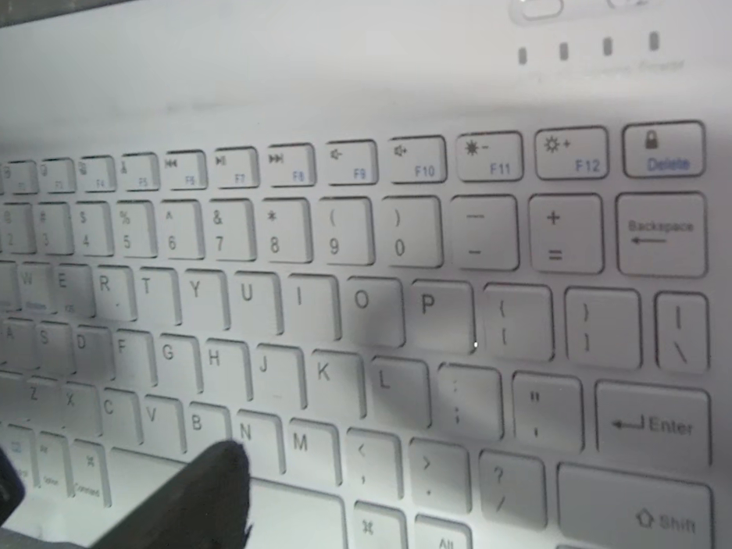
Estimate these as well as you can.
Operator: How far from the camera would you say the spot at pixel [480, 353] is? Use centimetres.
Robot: Close to 11.8 centimetres.
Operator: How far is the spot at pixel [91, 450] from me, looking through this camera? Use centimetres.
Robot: 20.2 centimetres.
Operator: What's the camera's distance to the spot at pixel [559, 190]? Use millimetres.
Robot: About 100 millimetres.
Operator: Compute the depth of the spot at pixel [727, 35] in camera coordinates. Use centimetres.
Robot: The depth is 7.5 centimetres.
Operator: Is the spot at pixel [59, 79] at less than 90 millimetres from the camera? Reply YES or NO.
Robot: NO
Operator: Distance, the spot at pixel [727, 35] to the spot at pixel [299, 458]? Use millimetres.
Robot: approx 138 millimetres
